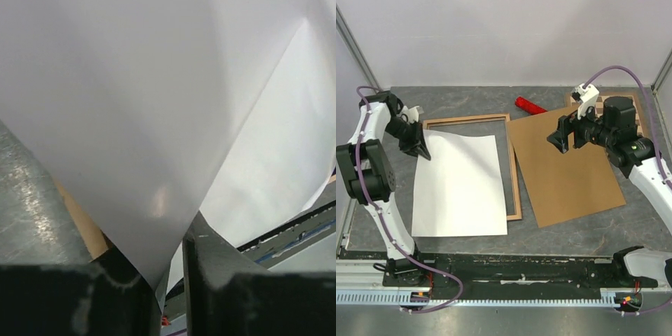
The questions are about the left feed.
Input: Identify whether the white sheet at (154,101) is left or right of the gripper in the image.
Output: Left
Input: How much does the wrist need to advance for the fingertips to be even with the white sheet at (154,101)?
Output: 88 mm
